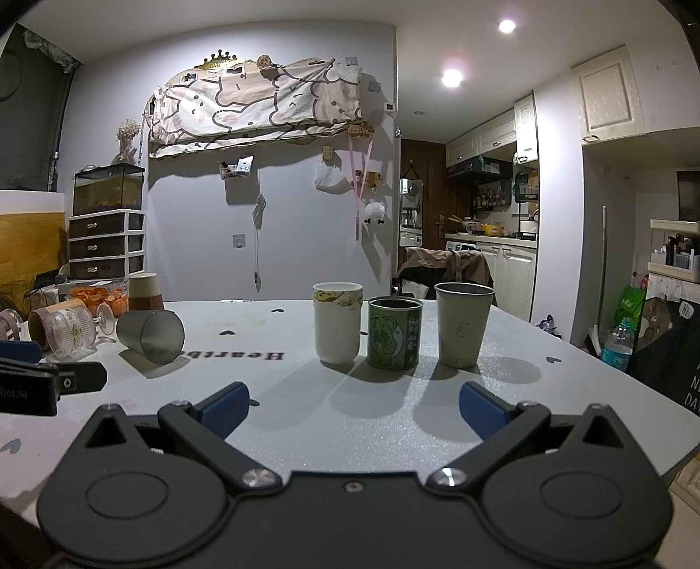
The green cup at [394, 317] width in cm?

6.7

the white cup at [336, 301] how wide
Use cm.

5.8

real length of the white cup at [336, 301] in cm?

10.8

